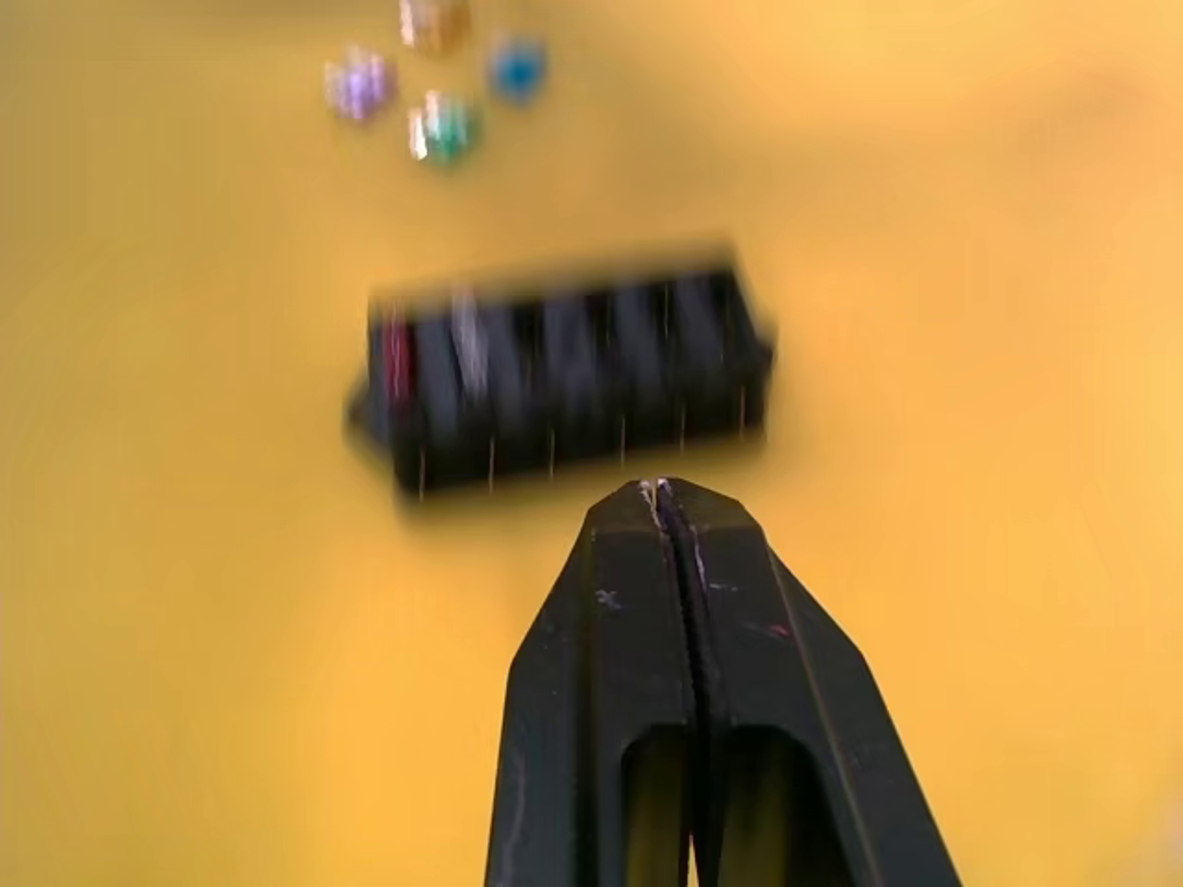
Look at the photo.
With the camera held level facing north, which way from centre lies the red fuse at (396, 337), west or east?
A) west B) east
A
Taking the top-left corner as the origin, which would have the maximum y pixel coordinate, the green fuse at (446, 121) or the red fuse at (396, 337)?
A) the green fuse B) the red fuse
B
